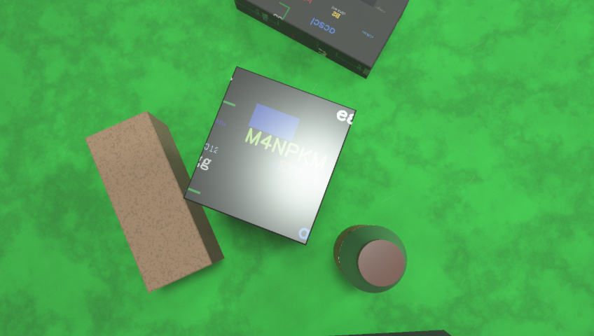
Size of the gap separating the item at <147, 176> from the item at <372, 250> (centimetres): 9.6
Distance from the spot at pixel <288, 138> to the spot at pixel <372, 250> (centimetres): 10.1
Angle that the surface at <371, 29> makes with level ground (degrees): 0
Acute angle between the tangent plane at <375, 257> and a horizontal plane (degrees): 0
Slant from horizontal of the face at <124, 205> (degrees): 0
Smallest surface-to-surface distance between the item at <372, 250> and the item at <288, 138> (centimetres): 2.7
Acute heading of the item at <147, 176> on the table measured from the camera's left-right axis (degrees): 66
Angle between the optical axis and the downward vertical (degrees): 6
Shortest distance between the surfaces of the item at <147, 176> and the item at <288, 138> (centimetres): 2.1
